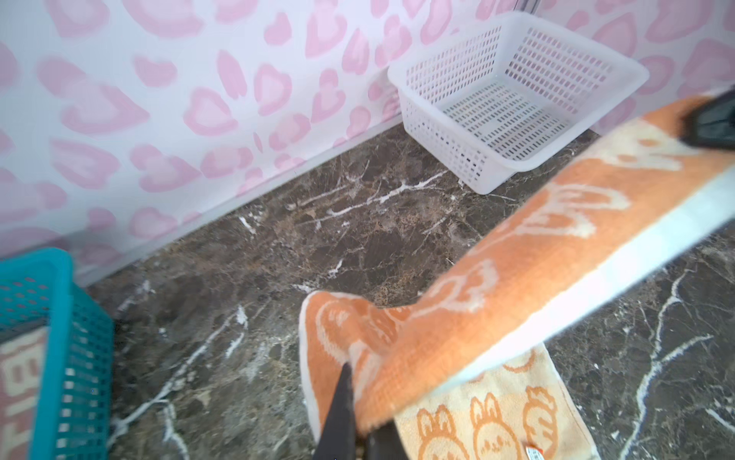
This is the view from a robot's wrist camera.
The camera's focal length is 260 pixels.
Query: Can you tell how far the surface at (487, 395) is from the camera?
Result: About 282 mm
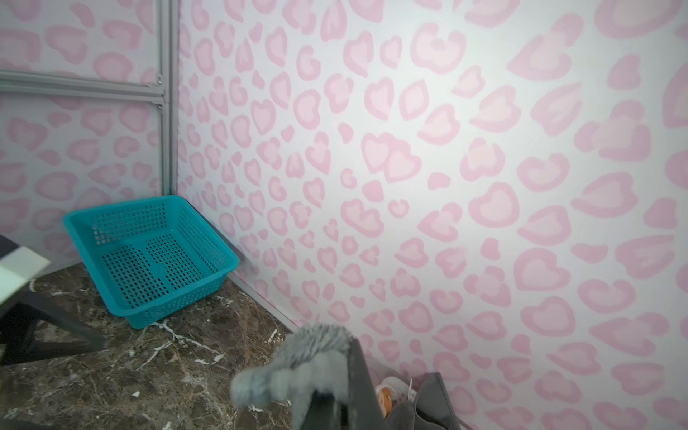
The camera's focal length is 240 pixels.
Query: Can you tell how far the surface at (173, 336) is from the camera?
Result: About 548 mm
